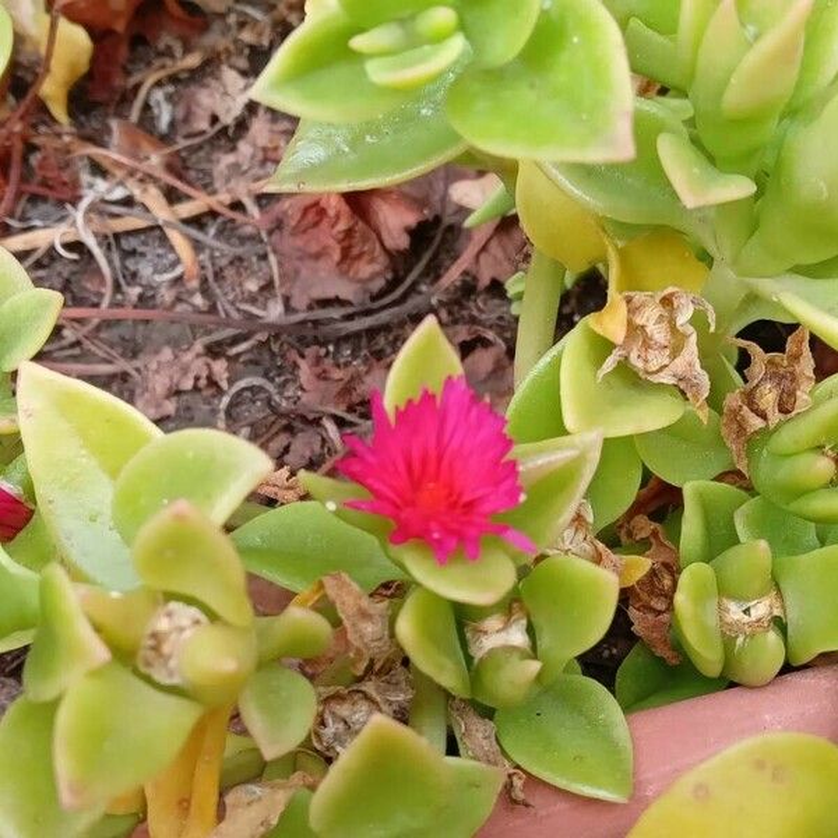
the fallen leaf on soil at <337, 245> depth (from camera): 0.206 meters
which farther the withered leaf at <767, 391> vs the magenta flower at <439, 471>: the withered leaf
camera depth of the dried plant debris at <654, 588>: 0.160 meters
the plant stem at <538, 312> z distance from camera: 0.172 meters
